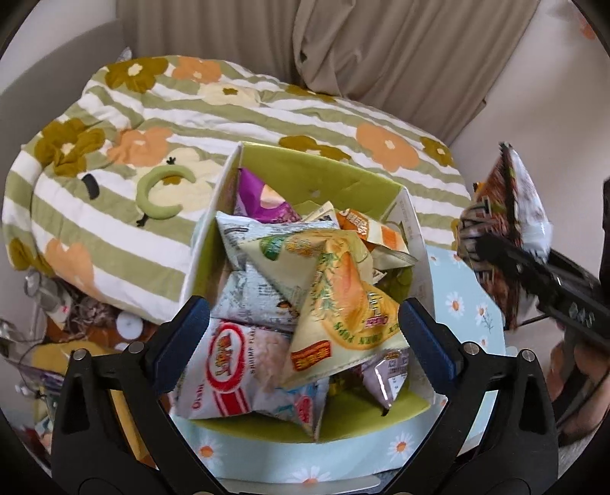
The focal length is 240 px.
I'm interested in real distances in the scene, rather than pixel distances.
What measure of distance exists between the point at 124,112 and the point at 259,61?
74.3cm

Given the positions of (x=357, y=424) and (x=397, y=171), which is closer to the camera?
(x=357, y=424)

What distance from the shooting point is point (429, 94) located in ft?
3.465

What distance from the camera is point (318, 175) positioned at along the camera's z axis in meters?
0.326

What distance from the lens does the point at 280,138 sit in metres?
0.784

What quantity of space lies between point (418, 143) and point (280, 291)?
3.838ft

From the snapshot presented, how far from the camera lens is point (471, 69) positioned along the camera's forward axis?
2.692ft

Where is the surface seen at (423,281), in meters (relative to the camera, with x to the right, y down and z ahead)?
(0.150, 0.058, 0.263)

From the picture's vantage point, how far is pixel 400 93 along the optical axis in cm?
109.7

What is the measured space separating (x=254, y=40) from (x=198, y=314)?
1.312 m

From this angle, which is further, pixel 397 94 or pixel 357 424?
pixel 397 94

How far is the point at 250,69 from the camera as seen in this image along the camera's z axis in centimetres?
102.5

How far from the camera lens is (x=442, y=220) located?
81.8 cm

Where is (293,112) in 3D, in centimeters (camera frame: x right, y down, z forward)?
(-3.9, -50.8, 87.9)

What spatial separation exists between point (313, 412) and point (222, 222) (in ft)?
0.634

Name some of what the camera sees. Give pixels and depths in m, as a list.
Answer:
- green-striped floral quilt [267,114]: 0.818 m
- green open-topped box [313,179]: 0.330 m

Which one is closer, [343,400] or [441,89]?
[343,400]

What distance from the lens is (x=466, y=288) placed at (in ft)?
1.465
